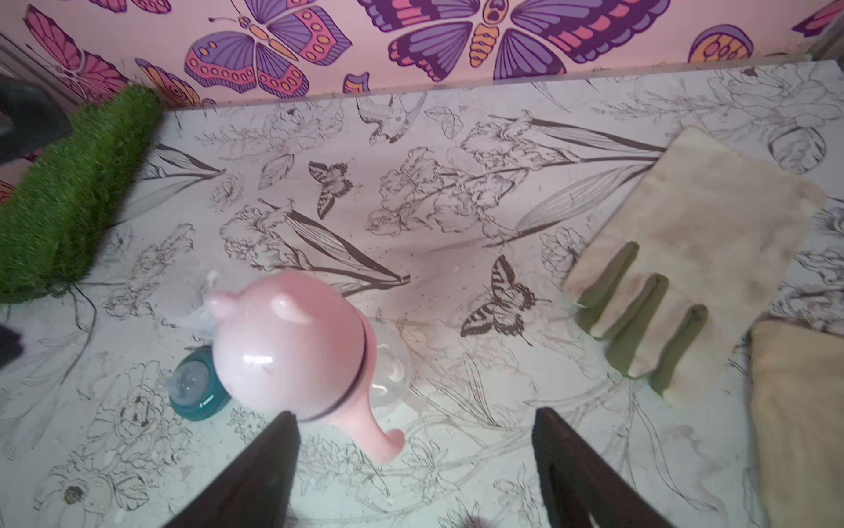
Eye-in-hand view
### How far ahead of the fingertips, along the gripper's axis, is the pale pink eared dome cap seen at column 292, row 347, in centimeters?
4.0 cm more.

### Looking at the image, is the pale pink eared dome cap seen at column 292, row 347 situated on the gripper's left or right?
Left, I think.

